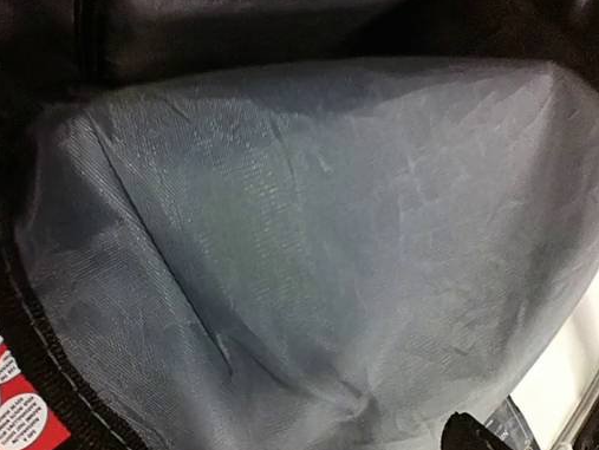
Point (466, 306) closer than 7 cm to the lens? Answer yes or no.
No.
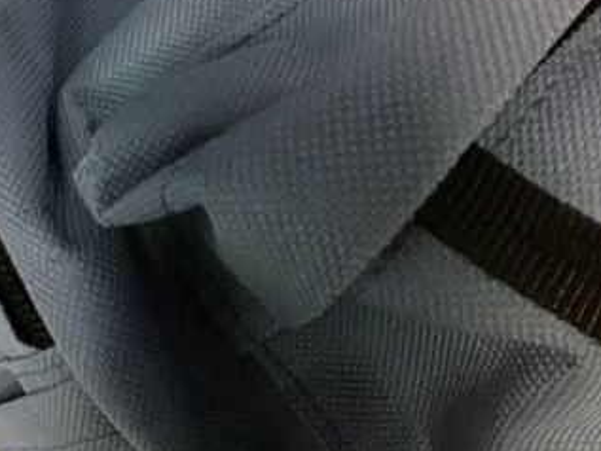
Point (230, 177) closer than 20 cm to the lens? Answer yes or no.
Yes.
